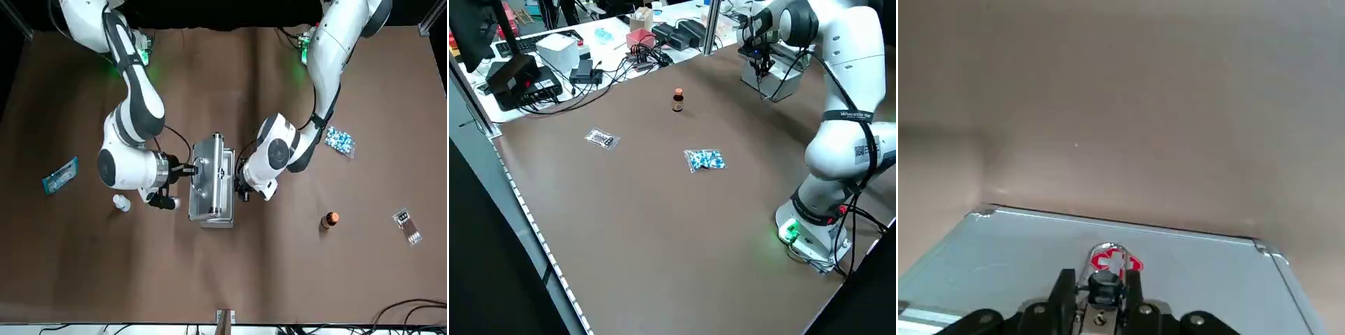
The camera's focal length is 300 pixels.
How far are you from the small metal latch at (1099, 322)? Measure from the fingertips.
a. 2 centimetres
b. 1 centimetre
Answer:
a
